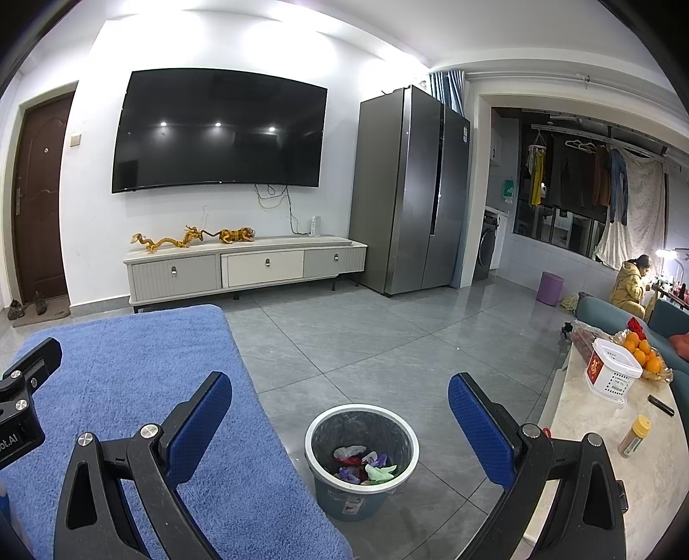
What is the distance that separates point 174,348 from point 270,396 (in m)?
0.628

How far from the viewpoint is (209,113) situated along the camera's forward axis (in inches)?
50.38

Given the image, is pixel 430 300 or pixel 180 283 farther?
pixel 430 300

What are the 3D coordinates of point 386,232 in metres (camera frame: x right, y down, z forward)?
(0.360, -0.527, 2.006)

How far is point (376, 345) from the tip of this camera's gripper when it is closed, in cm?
132.3

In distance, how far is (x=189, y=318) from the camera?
0.514m

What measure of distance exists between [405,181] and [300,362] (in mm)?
1451

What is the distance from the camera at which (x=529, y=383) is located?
1.108 m

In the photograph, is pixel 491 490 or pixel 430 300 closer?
pixel 491 490

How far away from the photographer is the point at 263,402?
93.2 cm

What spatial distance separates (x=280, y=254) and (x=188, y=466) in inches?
70.33

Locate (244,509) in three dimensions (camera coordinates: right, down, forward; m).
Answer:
(-0.091, 0.200, 0.181)

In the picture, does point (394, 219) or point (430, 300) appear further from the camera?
point (430, 300)

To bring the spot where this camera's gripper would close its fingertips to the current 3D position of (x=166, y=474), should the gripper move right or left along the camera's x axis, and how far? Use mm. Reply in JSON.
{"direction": "left", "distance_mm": 49}

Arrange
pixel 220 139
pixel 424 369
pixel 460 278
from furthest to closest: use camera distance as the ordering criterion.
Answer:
1. pixel 460 278
2. pixel 220 139
3. pixel 424 369

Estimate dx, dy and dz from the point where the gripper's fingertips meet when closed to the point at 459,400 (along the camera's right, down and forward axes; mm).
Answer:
(48, 5, -33)

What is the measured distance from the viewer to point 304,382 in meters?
1.078

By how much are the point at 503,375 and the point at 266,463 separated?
4.460 ft

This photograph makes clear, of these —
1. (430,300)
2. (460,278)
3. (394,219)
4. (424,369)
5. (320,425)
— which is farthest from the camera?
(460,278)

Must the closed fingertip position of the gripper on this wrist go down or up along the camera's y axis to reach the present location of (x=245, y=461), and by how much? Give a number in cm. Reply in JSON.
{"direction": "down", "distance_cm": 13.9}

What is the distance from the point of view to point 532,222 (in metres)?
2.922

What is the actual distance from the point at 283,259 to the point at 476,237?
2.018m

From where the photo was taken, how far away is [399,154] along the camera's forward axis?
1.746 m

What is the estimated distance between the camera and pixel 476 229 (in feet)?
8.108

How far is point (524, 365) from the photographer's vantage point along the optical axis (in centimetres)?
128.1

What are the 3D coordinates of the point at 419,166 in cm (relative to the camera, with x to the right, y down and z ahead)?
(60.5, -103.0, 178.7)

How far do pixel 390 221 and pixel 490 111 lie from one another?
76.99 inches
